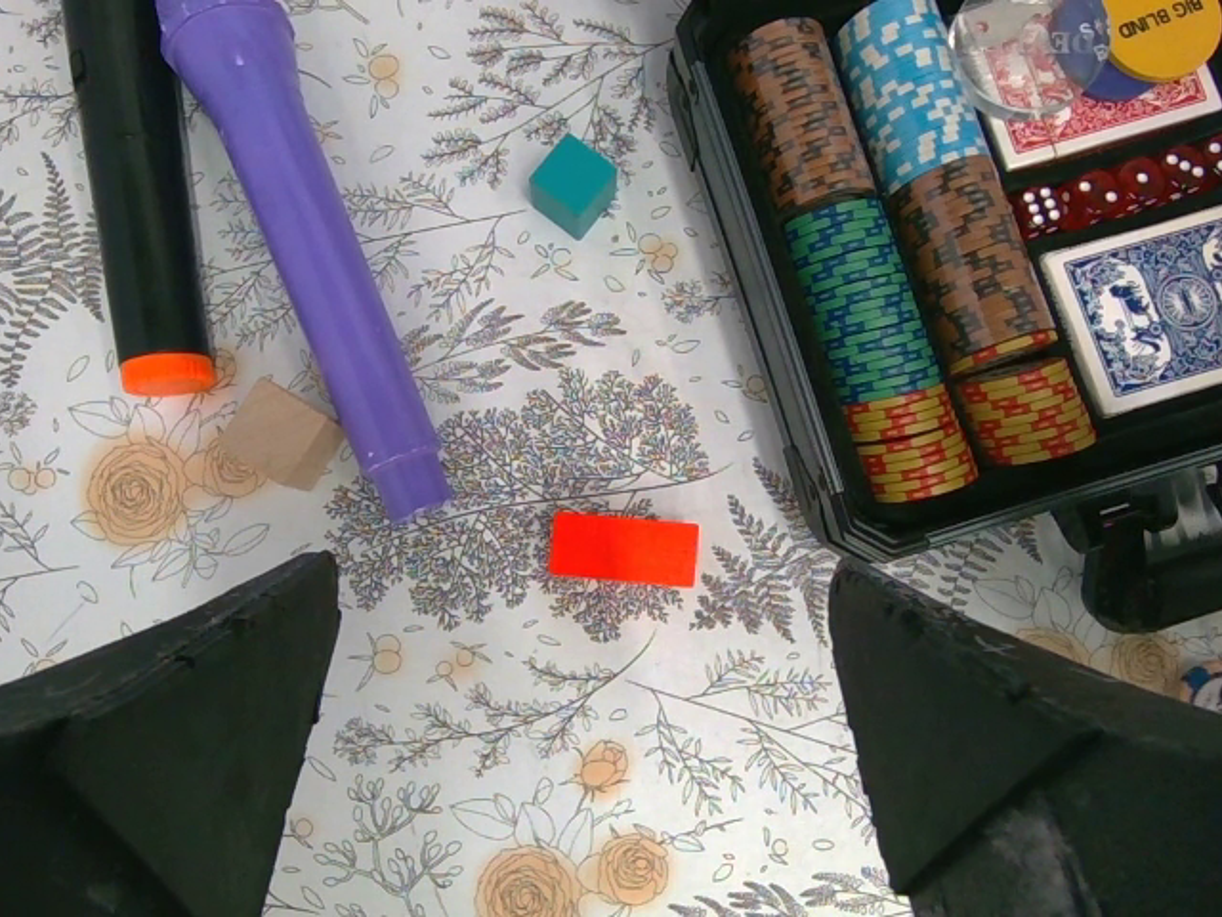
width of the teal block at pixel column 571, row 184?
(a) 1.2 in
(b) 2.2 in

a

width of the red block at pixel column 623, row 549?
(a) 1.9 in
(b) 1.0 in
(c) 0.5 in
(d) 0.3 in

b

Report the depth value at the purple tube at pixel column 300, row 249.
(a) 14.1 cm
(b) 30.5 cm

b

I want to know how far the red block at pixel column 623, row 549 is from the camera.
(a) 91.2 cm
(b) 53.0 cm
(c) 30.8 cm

c

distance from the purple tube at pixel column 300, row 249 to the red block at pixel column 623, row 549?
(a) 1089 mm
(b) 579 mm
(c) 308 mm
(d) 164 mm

d

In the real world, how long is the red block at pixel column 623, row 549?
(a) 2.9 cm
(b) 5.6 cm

b

